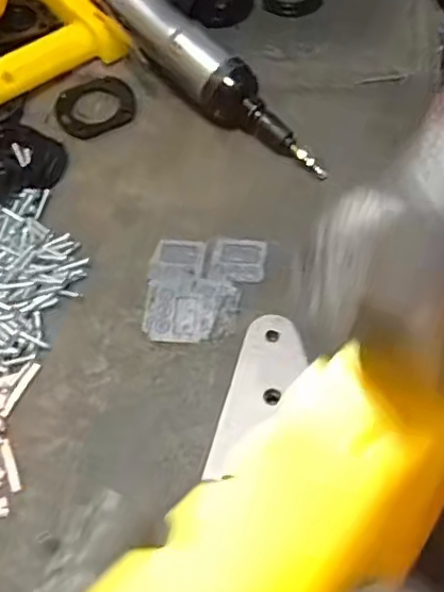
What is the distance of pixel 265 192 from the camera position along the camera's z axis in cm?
39.9

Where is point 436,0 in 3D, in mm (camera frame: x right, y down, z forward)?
(171, -238, 467)

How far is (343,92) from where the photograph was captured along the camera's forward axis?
16.89 inches

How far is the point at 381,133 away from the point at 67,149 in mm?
220

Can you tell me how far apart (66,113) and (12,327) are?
0.558 feet

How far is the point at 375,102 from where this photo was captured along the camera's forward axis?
1.383 feet

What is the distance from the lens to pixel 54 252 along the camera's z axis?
0.377 metres

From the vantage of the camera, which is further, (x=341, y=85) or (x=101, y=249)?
(x=341, y=85)

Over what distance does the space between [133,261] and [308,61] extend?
20.8 centimetres

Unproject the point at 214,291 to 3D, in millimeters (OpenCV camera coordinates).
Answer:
(-5, -4, 366)

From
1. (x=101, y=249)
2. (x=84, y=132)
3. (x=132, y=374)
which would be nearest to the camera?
(x=132, y=374)

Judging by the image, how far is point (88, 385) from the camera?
346 mm

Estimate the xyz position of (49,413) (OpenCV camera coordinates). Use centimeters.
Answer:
(-9.7, 6.5, 34.0)

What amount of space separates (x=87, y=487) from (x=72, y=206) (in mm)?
180

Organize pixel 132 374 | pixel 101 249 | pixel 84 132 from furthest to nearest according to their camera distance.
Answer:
pixel 84 132 → pixel 101 249 → pixel 132 374

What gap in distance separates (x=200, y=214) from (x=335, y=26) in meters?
0.199

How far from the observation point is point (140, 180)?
1.331 ft

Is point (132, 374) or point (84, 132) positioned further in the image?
point (84, 132)

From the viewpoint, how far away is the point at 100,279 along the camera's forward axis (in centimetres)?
37.6

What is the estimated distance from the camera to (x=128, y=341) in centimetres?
35.7

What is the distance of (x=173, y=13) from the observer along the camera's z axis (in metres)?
0.416

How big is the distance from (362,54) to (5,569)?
1.342 feet

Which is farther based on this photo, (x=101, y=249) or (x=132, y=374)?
(x=101, y=249)
